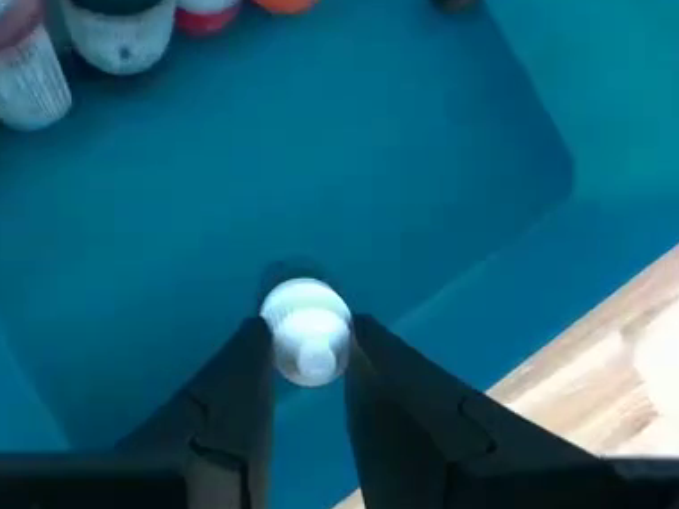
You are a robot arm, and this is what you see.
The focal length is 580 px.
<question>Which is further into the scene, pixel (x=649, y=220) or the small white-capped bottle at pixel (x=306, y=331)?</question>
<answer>pixel (x=649, y=220)</answer>
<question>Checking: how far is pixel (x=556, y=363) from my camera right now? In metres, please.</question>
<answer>0.260 metres</answer>
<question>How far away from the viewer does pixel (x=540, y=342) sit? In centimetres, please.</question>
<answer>18.9 centimetres</answer>
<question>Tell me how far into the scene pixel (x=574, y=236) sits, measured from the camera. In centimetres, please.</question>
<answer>24.2 centimetres</answer>
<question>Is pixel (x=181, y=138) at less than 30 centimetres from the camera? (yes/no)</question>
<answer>yes</answer>
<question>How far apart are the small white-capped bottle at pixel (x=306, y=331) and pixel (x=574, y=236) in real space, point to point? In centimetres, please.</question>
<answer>17.4 centimetres</answer>
